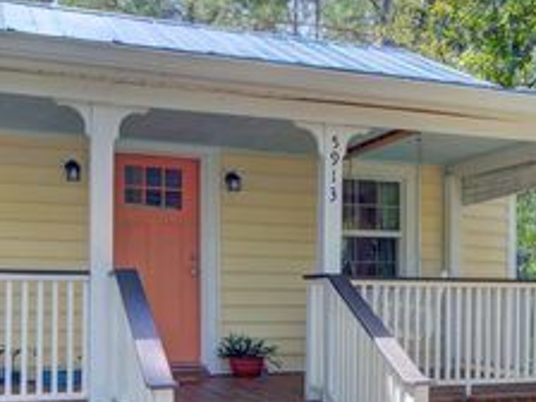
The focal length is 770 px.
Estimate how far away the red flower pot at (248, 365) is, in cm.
729.3
